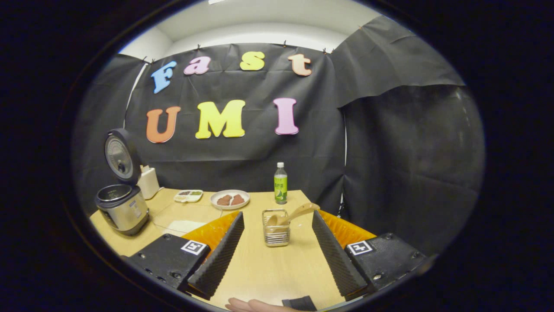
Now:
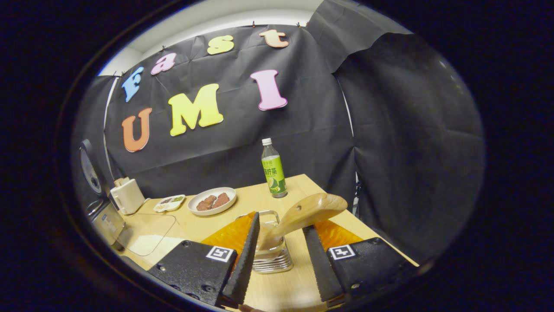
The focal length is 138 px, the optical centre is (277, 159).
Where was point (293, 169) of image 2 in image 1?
[293, 185]
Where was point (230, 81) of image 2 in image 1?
[255, 101]
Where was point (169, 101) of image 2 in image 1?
[199, 106]
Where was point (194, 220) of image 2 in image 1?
[214, 212]
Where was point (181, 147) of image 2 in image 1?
[202, 149]
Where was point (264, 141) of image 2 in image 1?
[278, 164]
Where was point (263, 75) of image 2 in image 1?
[284, 102]
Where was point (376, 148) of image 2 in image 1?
[361, 178]
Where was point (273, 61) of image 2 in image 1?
[295, 89]
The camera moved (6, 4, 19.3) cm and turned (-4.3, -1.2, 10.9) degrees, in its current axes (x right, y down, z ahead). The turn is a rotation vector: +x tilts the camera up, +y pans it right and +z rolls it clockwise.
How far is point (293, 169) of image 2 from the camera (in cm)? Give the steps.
Match in image 1: (293, 185)
Lens distortion: small
Without the rotation = (293, 185) rotated by (4.3, 1.2, -10.9) degrees = (299, 171)
Shift in x = 299 − 293 = 6 px, too small to triangulate
Estimated depth ≈ 77.7 cm
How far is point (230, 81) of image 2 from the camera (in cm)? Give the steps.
Match in image 1: (255, 101)
Lens distortion: too large to triangulate
Estimated depth ≈ 68.6 cm
